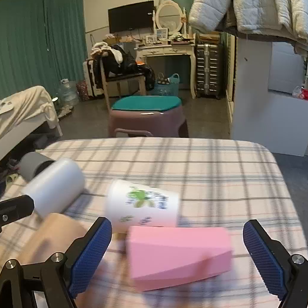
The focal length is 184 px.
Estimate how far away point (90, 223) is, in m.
0.240
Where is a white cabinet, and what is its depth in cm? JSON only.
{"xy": [282, 89], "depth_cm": 97.1}
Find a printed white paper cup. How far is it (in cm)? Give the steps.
Position in the image: (143, 208)
Endpoints: (104, 204), (178, 212)
Size in the image = sqrt((178 - 104)^2 + (212 - 204)^2) = 74 px
True size ≈ 8.1 cm
Distance = focal length * true size / size in the image = 184 * 8.1 / 74 = 20.1 cm
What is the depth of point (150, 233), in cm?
16.4
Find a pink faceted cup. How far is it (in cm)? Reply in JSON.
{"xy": [181, 255], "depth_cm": 14.8}
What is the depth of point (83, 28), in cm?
211.9
